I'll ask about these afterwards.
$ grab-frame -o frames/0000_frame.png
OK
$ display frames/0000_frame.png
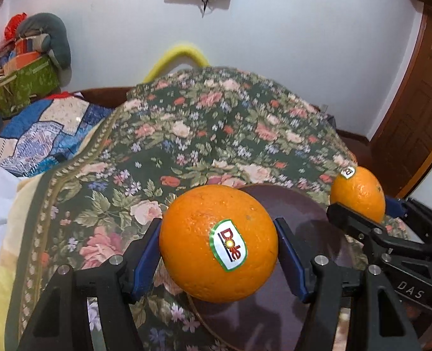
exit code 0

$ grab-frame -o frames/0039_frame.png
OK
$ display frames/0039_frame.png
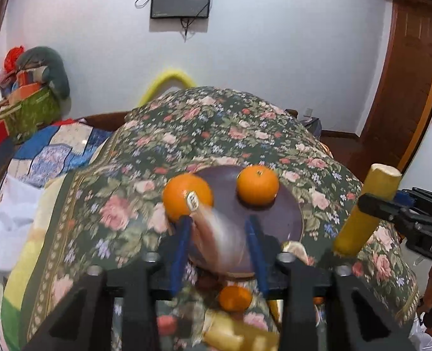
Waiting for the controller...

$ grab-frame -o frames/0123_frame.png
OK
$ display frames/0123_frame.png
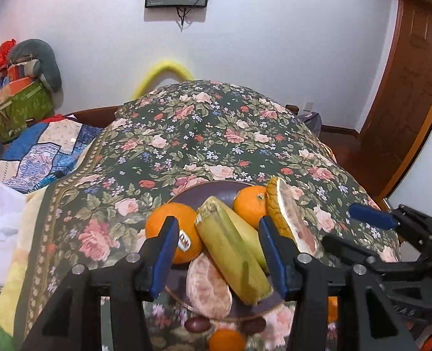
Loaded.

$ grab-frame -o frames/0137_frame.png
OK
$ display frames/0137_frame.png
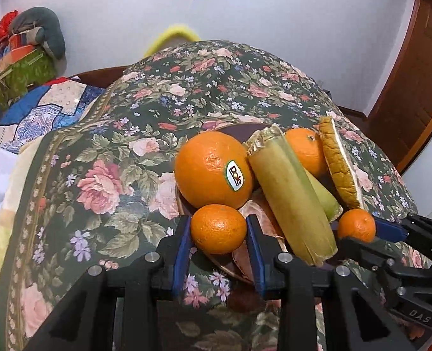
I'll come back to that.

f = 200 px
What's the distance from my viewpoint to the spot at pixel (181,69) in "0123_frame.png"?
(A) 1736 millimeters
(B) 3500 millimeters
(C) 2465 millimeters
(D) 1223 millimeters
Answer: D
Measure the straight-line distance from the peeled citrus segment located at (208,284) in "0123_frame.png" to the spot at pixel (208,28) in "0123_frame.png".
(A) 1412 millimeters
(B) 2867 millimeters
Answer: A
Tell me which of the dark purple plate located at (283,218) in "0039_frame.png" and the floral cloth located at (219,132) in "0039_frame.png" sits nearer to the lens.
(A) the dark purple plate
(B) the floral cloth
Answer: A
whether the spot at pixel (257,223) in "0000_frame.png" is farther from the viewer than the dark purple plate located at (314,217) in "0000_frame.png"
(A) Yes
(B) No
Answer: B
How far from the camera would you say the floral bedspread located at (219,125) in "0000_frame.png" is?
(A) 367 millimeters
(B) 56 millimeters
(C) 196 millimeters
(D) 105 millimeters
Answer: A
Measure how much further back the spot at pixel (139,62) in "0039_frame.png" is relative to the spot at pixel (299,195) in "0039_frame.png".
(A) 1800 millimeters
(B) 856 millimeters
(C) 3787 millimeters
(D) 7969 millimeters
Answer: B
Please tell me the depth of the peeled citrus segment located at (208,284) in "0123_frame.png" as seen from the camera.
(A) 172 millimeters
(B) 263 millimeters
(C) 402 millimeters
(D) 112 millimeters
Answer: A
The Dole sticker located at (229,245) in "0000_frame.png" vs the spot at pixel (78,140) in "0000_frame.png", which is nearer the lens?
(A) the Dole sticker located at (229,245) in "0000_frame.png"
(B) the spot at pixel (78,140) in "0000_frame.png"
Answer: A
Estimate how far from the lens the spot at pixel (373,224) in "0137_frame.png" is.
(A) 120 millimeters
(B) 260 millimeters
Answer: A
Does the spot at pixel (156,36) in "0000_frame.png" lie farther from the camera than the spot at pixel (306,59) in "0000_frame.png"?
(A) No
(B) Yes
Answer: A
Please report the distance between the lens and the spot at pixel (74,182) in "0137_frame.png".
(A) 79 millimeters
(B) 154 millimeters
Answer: B
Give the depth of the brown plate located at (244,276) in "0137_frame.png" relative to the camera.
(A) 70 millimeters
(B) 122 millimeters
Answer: B
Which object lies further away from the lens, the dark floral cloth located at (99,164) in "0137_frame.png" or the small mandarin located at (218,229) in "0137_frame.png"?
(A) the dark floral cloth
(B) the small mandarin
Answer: A
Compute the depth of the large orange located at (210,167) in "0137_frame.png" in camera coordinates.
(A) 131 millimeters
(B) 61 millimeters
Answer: A
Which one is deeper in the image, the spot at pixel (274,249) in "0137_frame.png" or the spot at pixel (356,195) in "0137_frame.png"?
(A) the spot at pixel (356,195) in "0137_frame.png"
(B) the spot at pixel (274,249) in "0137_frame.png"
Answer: A
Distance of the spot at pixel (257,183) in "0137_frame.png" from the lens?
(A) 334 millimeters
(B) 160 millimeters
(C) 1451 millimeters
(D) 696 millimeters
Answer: B
